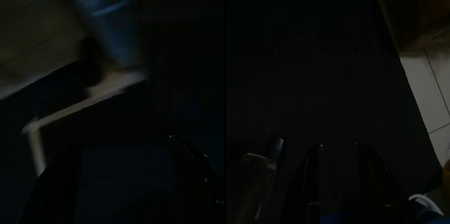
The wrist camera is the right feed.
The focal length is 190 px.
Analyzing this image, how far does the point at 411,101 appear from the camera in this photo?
704 millimetres

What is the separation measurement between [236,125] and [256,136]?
66 mm

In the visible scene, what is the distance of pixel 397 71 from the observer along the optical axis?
2.295 ft

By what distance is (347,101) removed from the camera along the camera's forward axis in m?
0.629

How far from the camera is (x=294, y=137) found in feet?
1.903

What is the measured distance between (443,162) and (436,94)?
9.71 inches

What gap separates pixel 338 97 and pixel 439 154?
428mm

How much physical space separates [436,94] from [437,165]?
0.259 metres

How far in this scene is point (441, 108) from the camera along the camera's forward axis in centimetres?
72.5

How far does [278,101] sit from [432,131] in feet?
1.830

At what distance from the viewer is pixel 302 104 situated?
58.7cm

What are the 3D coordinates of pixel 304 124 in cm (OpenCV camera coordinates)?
(-10.7, 4.0, 58.7)

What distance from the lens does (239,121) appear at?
0.541 meters

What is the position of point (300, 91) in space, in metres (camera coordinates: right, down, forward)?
(-0.119, -0.064, 0.587)

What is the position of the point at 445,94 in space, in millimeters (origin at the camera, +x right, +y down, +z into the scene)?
(400, -64, 733)

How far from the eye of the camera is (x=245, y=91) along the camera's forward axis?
0.549 m

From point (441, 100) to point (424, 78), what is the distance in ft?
0.342

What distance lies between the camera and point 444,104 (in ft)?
2.391
